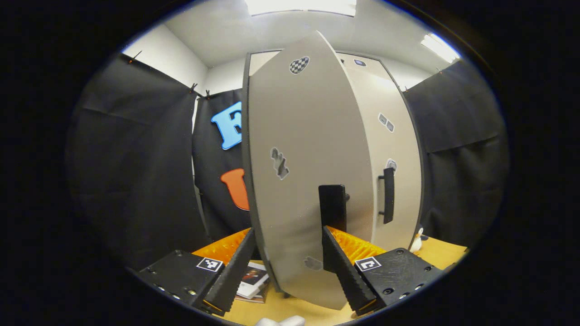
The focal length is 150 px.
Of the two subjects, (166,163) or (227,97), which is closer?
(166,163)

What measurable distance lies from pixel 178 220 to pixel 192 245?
20.6 cm

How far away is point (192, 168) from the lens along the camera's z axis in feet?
2.579

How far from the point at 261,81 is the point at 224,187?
28.71 inches

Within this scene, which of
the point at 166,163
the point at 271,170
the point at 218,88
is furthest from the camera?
the point at 218,88

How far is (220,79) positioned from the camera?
115.4 centimetres

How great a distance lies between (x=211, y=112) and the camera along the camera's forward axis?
33.10 inches

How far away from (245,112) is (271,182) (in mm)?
196

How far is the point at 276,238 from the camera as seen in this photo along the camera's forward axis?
26.0 cm

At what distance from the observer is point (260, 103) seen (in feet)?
0.949

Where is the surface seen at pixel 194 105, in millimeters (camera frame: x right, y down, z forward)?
(-655, -464, 760)

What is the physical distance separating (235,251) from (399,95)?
1.860 ft

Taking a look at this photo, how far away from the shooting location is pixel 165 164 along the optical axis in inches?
21.37

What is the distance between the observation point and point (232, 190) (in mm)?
813

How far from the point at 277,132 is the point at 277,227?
8.13 inches

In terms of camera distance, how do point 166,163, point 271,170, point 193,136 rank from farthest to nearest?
point 193,136
point 166,163
point 271,170

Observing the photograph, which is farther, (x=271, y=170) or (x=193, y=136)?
(x=193, y=136)

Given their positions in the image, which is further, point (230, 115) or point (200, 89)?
point (200, 89)

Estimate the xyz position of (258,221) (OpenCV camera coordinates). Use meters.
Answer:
(-0.070, 0.143, 0.293)

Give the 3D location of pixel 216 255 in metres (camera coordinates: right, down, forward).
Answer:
(-0.056, 0.079, 0.080)

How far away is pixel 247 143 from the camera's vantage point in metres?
0.304

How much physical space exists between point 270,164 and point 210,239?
3.086ft

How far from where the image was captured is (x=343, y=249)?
9.1 centimetres
